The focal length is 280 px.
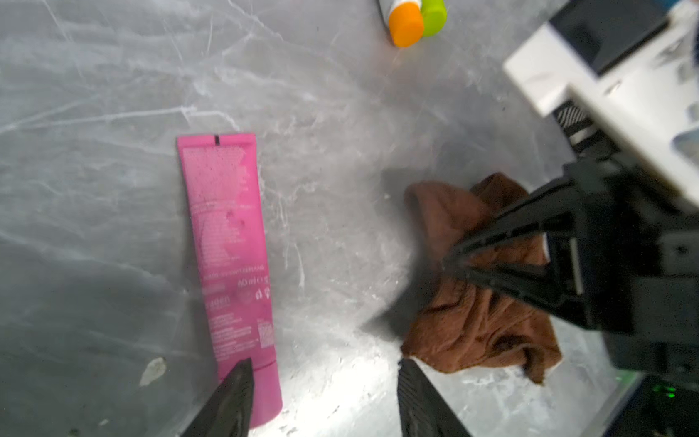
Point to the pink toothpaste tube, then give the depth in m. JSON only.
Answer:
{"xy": [228, 240], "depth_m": 0.151}

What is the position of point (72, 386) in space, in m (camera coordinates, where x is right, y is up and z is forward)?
(-0.127, -0.072, 0.120)

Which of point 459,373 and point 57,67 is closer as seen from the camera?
point 57,67

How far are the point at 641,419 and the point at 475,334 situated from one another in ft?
0.750

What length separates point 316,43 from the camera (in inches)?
8.68

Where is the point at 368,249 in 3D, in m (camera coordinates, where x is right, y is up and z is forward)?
(0.013, -0.020, 0.200)

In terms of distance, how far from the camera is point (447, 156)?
0.255 metres

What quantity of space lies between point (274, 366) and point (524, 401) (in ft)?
0.671

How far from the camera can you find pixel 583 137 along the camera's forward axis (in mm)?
148

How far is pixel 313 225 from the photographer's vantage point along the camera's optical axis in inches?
7.33

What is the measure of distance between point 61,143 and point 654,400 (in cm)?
50.5

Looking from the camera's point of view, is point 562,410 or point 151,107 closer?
point 151,107

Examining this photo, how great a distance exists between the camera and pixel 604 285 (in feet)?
0.431

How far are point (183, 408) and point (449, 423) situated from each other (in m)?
0.133

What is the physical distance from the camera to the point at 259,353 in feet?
0.484

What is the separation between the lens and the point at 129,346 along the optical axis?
0.132 metres

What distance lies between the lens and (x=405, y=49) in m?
0.264

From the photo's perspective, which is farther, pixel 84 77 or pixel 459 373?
pixel 459 373

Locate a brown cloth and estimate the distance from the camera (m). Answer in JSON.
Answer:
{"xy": [480, 323], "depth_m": 0.186}
